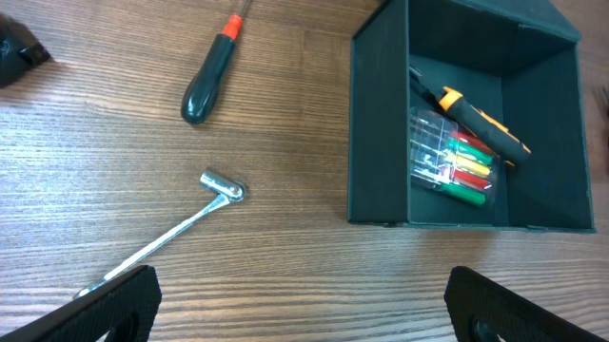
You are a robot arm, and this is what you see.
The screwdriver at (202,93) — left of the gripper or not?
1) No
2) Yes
2
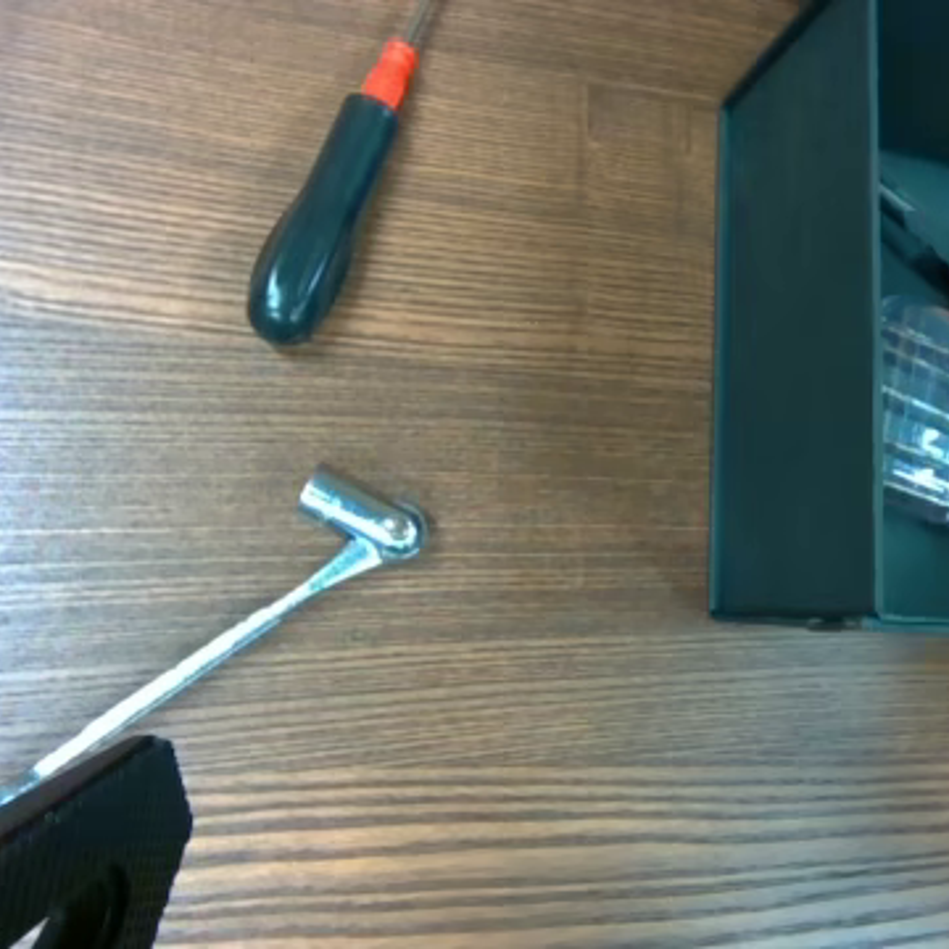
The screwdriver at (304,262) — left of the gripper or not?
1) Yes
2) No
1
